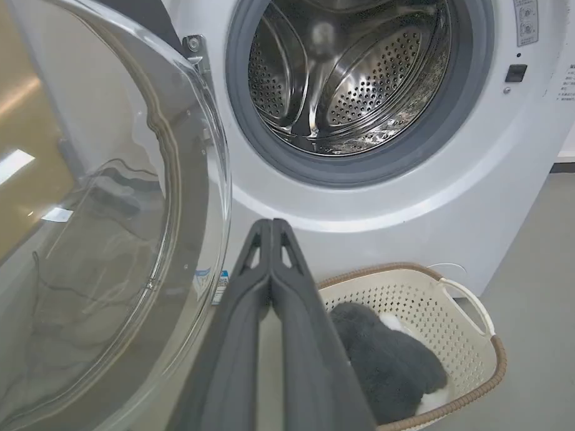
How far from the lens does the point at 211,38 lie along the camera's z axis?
14.24 inches

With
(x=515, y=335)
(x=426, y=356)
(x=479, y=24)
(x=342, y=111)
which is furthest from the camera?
(x=342, y=111)

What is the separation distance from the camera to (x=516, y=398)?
521mm

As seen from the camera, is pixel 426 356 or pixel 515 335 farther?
pixel 515 335

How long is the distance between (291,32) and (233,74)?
1.271 feet

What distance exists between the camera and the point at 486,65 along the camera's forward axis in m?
0.379

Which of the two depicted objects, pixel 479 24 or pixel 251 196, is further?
pixel 251 196

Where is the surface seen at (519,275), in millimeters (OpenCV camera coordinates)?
(552, 143, 727)

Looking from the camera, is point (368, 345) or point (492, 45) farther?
point (368, 345)

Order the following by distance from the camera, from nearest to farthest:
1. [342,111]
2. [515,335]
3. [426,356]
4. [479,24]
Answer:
[479,24] → [426,356] → [515,335] → [342,111]

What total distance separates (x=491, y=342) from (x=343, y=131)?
1.896 feet

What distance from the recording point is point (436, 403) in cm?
42.8

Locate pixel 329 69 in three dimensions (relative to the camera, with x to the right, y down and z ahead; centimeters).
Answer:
(10.1, -35.3, 73.0)

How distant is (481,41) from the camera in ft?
1.188

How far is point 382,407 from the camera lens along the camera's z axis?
43.6 centimetres

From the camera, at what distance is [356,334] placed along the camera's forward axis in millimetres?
517

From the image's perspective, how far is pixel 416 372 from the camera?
44.1 cm

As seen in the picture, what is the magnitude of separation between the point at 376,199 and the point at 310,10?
462 mm

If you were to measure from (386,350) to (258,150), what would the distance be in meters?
0.363

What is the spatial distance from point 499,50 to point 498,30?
0.077 ft

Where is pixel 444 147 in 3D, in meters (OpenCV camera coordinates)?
(0.233, -0.101, 0.456)

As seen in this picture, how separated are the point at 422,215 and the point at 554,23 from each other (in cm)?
29.7

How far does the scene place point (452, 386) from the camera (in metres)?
0.486
